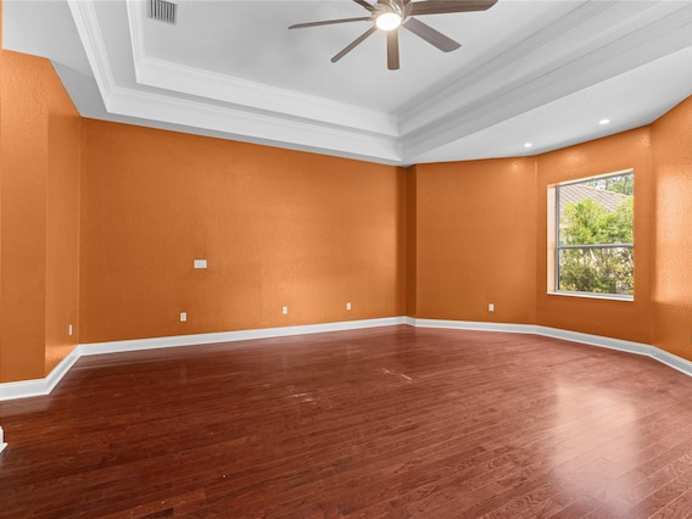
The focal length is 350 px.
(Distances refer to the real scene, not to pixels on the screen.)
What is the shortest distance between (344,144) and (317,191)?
0.87 metres

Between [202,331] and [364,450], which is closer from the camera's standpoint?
[364,450]

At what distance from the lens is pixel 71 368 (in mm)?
3762

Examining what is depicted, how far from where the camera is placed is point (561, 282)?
5517 mm

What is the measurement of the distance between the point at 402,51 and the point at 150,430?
4245mm

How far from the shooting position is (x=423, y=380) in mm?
3444

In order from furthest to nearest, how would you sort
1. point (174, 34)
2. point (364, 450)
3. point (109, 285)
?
point (109, 285)
point (174, 34)
point (364, 450)

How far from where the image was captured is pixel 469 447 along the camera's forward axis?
220cm

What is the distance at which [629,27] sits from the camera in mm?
2961

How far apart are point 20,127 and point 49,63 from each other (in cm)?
66

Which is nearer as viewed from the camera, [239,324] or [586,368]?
[586,368]

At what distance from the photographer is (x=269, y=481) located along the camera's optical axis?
73.9 inches

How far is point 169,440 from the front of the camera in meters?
2.31

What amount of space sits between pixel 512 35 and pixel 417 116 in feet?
6.29

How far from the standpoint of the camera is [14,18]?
2.50 metres

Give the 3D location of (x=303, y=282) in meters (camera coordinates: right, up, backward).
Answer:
(-0.67, -0.36, -5.64)

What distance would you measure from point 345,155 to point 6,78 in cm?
403

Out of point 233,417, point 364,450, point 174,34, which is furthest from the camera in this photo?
point 174,34

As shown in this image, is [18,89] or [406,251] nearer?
[18,89]

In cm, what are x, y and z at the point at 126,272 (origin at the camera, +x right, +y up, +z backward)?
(-280, -16, -451)

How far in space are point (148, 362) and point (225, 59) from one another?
3.57 m

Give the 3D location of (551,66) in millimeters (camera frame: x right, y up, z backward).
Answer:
(2110, 1983, -3567)

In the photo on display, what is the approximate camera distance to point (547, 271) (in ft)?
18.1
